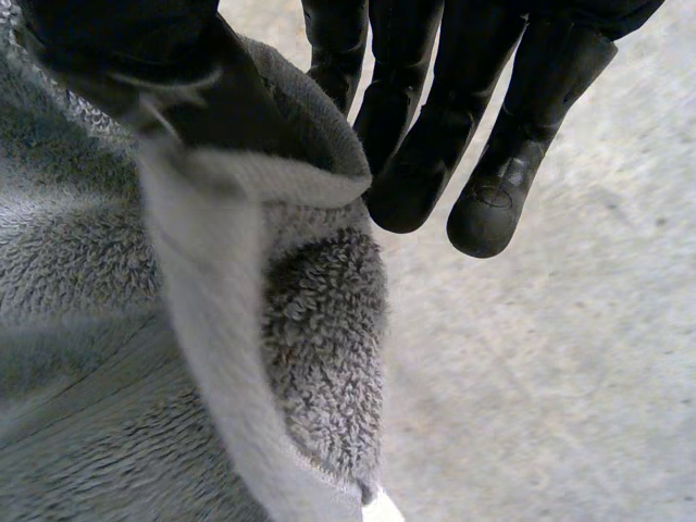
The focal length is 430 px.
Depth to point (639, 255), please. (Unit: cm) 59.5
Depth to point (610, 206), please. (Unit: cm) 60.6
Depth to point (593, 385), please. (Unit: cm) 62.1
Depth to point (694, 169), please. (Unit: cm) 57.0
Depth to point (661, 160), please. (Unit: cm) 58.3
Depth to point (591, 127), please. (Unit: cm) 61.2
